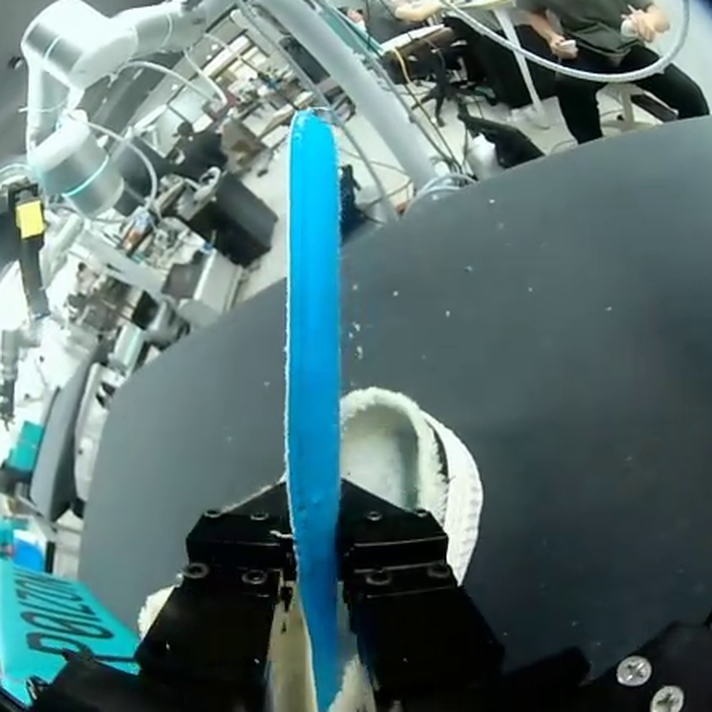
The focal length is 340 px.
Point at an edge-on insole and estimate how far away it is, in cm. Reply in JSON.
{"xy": [312, 340], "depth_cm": 7.2}
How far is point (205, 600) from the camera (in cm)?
5.9
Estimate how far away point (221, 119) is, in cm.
307.7
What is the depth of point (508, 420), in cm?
13.9
